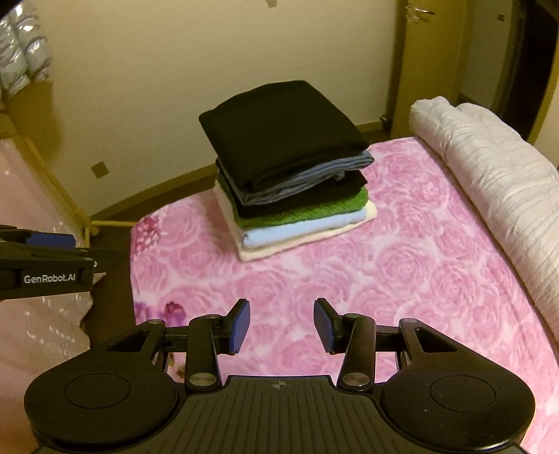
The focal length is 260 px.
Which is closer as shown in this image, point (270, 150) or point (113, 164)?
point (270, 150)

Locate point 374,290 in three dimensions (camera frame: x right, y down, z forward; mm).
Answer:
(196, 93, 495)

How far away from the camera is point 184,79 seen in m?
1.128

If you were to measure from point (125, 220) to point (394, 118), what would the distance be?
6.908 ft

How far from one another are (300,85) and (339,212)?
28.5cm

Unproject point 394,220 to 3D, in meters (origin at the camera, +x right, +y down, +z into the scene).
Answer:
(0.287, -0.058, 0.591)

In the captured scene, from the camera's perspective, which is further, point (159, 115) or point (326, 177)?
point (159, 115)

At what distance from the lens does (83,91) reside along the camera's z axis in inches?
35.18

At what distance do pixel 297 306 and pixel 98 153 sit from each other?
4.818ft

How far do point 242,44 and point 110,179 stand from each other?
3.695 feet

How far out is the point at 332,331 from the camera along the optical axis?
94 mm

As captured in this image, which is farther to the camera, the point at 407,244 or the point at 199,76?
the point at 199,76

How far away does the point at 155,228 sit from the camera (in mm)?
601

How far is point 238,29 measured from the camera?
1.009 m

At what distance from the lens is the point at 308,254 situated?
54.9cm

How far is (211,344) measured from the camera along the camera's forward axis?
7.6cm

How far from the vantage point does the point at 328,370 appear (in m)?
0.400

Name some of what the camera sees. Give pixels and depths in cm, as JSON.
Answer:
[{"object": "pink blanket", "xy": [401, 278], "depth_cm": 50.4}, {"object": "cream wall", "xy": [209, 53], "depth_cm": 106.6}]
